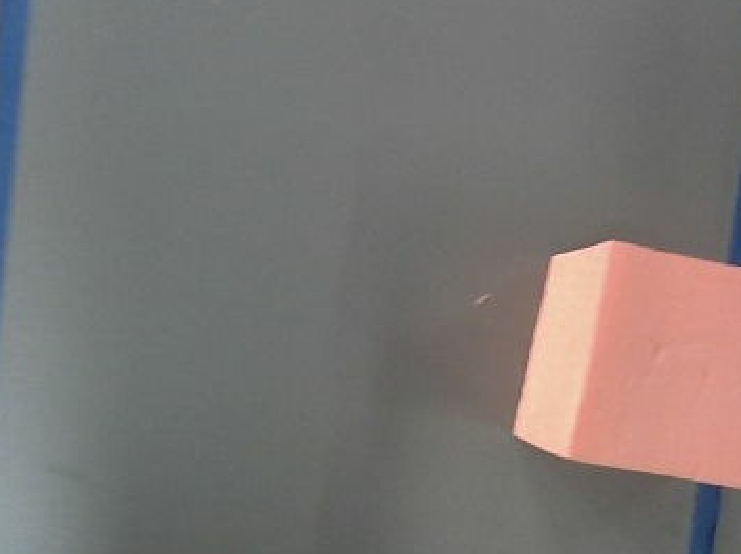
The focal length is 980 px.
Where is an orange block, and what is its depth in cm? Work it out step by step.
Pixel: (664, 364)
Opposite edges: (644, 471), (687, 257)
Apparent span = √((687 - 644)² + (471 - 257)²) = 218 px
Real span ≈ 5.9 cm
Depth = focal length × real span / apparent span = 980 × 5.9 / 218 = 26.5 cm
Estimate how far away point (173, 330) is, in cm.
31.0
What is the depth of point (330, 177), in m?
0.313
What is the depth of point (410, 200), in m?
0.316
